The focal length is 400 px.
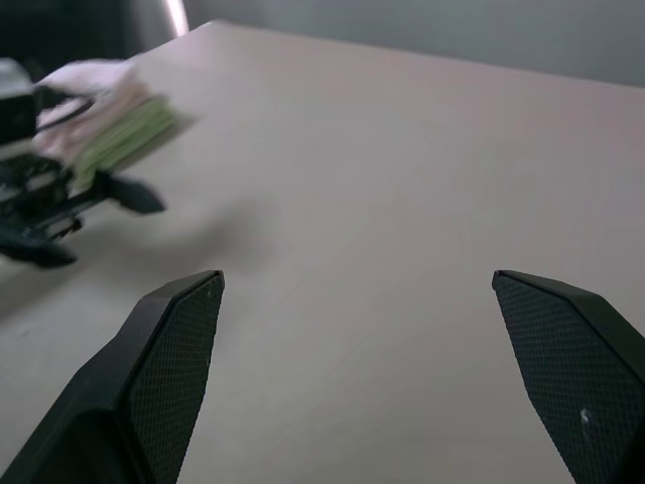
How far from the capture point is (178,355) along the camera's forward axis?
71 millimetres

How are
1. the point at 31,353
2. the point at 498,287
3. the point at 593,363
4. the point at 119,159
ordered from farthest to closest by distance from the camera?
the point at 119,159, the point at 31,353, the point at 498,287, the point at 593,363

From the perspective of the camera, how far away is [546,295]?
0.262 ft

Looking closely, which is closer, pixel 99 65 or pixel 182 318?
pixel 182 318

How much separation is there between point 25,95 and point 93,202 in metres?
0.09

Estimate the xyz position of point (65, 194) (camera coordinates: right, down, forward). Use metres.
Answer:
(-0.203, -0.038, 0.317)

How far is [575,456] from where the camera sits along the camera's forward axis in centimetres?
7.0

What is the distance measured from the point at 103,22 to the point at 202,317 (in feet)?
3.23

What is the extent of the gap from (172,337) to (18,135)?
299 millimetres

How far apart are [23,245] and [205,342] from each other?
274mm

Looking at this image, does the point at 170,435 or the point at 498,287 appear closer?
the point at 170,435

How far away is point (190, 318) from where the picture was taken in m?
0.08

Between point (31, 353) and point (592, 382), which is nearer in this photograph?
point (592, 382)

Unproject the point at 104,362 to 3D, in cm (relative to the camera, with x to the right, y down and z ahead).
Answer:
(-3.4, 1.9, 6.3)

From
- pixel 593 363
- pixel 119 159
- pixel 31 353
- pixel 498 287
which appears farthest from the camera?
pixel 119 159

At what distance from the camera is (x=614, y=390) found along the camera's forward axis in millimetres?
62

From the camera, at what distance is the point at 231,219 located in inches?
14.75

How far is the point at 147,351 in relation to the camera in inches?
2.51

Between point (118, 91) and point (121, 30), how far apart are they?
0.51 metres

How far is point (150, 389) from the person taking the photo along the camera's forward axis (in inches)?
2.45

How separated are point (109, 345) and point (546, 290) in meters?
0.08

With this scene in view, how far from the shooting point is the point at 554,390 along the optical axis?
0.08m

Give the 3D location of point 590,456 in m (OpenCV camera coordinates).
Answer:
(0.046, 0.036, 0.067)
